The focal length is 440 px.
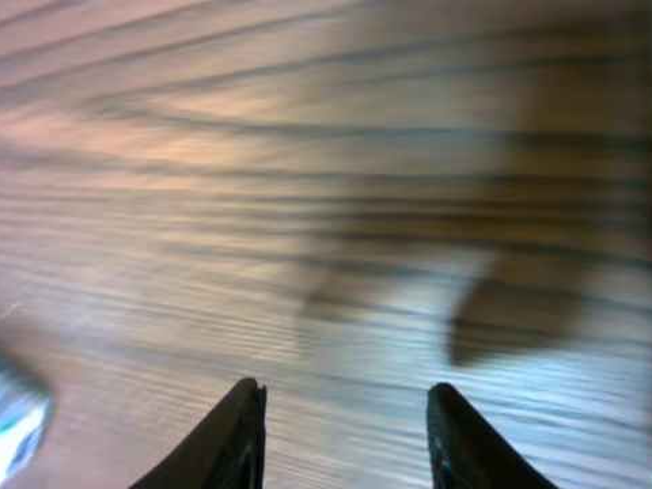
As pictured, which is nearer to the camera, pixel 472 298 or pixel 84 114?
pixel 472 298

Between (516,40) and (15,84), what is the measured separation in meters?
0.127

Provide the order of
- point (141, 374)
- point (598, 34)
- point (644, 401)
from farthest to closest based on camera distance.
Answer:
1. point (141, 374)
2. point (644, 401)
3. point (598, 34)

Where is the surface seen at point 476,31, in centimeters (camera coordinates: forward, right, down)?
(7.4, 2.6, -3.7)

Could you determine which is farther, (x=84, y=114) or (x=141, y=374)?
(x=141, y=374)

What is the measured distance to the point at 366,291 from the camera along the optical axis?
0.105 m

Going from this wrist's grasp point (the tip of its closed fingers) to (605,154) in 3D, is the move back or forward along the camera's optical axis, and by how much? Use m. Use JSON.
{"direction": "back", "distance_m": 0.022}

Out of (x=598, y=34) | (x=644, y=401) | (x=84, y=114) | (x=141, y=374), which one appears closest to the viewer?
(x=598, y=34)

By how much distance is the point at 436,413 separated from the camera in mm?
84

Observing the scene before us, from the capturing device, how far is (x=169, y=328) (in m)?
0.140

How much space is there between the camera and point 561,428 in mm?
98

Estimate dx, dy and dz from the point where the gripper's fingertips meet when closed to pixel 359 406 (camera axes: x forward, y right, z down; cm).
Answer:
(2.6, 0.2, 1.0)

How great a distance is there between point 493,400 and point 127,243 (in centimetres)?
10.8

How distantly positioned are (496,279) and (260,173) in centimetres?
5.8

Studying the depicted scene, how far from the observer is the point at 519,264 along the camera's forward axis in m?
0.087

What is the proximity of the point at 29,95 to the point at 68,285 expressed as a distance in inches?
2.40

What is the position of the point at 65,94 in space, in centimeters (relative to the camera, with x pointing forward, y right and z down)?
(11.8, -6.7, -3.9)

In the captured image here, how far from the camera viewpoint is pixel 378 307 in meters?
0.105

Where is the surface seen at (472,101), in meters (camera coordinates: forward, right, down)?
(0.078, 0.027, -0.026)

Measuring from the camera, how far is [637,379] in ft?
0.282

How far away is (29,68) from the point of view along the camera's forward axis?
4.69 inches

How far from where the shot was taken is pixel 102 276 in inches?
5.61

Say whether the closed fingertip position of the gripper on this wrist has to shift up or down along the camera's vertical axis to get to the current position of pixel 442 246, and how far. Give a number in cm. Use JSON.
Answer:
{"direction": "up", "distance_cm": 3.4}

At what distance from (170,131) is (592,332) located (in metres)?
0.105

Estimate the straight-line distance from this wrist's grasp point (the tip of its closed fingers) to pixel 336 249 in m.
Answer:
0.035

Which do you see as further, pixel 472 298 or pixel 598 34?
pixel 472 298

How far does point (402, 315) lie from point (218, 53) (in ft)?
0.233
